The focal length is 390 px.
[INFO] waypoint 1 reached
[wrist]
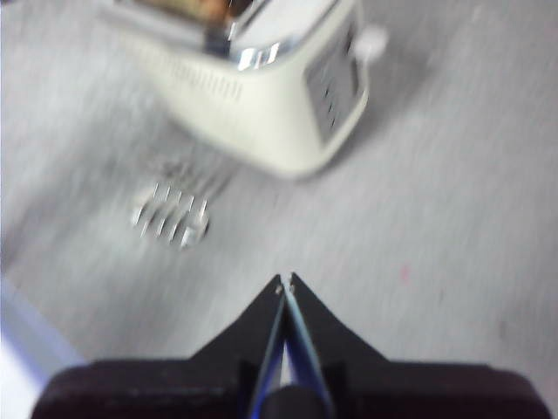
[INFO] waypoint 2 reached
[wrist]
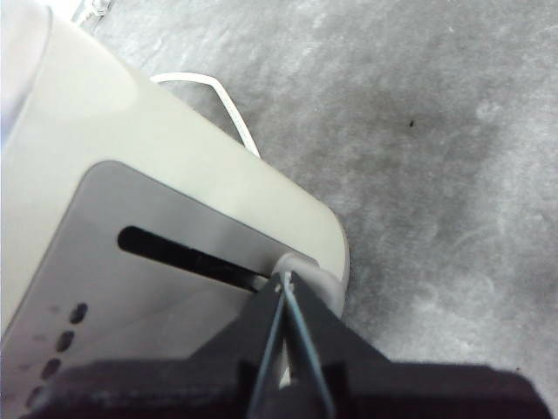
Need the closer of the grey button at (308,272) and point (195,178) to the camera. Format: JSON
{"estimate": "point (195,178)"}

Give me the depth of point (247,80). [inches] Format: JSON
{"estimate_in": 13.5}

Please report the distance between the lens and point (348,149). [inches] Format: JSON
{"estimate_in": 9.7}

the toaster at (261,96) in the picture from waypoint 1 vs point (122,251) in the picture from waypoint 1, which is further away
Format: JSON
{"estimate": "point (122,251) in the picture from waypoint 1"}

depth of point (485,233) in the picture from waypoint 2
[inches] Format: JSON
{"estimate_in": 7.2}

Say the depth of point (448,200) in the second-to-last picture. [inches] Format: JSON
{"estimate_in": 15.5}

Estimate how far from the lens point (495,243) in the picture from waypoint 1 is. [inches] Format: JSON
{"estimate_in": 14.4}

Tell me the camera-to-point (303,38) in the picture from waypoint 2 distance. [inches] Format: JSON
{"estimate_in": 12.3}

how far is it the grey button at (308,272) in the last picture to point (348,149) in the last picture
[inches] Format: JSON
{"estimate_in": 4.6}

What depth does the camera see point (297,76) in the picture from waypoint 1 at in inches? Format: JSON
{"estimate_in": 12.2}

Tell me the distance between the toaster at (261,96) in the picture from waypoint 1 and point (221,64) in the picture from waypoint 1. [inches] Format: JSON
{"estimate_in": 1.6}

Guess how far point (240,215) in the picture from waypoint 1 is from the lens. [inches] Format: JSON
{"estimate_in": 17.5}

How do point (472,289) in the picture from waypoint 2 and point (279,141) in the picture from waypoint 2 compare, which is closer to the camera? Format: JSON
{"estimate": "point (472,289) in the picture from waypoint 2"}

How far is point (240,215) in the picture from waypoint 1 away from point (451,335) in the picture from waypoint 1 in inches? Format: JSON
{"estimate_in": 9.6}

